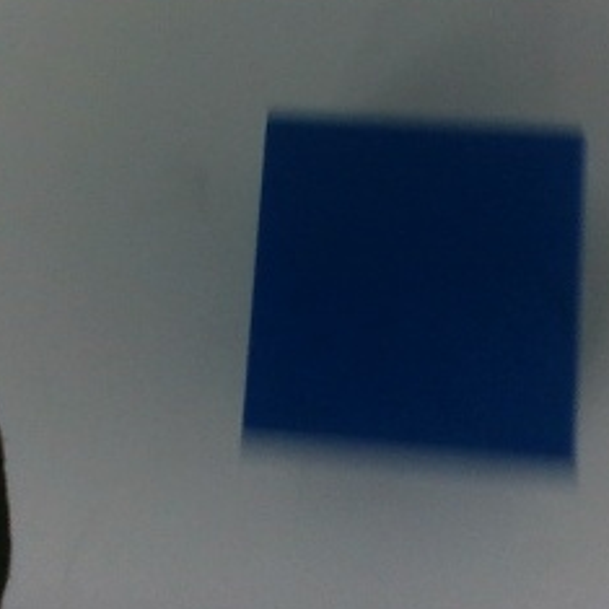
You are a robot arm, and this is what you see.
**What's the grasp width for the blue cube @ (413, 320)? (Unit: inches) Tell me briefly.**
In reality, the blue cube @ (413, 320) is 2.0 in wide.

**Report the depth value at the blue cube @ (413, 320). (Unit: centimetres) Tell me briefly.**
Measured from the camera, the blue cube @ (413, 320) is 18.2 cm away.

